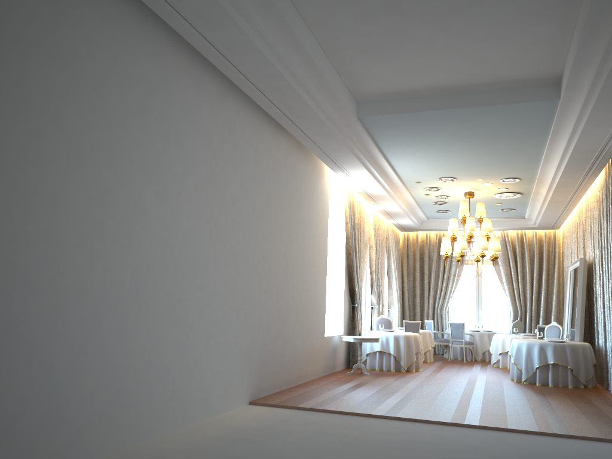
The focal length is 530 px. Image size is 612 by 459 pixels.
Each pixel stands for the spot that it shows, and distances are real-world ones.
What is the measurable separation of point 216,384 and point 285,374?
231cm

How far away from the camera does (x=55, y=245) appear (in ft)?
13.6

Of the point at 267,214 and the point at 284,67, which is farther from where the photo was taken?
the point at 267,214

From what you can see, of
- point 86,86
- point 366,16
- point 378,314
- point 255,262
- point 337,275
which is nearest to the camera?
point 86,86

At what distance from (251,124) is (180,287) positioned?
284cm

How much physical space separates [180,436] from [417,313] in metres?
13.2

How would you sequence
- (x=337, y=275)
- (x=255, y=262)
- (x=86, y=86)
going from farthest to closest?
(x=337, y=275) > (x=255, y=262) > (x=86, y=86)

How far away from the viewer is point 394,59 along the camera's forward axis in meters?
6.90

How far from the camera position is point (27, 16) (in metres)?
3.94

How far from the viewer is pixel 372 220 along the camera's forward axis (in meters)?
14.3

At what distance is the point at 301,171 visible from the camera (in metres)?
9.52

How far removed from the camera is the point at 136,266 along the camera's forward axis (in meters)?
5.10

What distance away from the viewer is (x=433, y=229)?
1744 cm

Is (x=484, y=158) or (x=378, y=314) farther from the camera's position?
(x=378, y=314)

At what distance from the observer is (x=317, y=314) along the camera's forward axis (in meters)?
10.2

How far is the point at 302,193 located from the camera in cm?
953

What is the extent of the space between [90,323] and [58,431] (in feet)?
2.85

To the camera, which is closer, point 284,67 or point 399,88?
point 284,67

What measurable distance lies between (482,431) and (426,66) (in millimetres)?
4642

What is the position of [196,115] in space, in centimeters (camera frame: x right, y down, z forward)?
(-128, -132, 617)

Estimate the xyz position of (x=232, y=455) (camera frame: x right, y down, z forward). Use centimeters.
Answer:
(-67, 206, 484)

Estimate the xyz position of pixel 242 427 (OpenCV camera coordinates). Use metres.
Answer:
(-0.72, 2.23, 5.98)

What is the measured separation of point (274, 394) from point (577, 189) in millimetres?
7859
